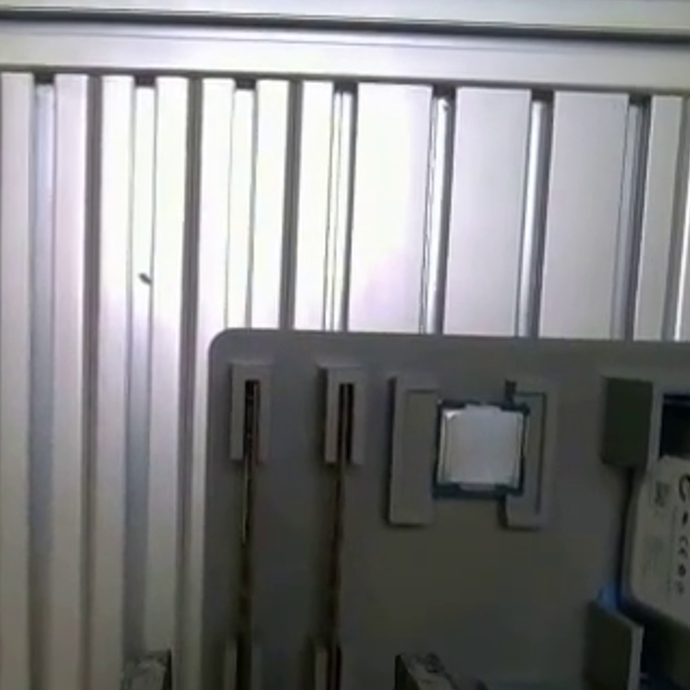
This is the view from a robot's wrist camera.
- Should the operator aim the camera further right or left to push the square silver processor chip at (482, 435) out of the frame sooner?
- left
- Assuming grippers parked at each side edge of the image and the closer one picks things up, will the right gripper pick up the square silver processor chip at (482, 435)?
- yes
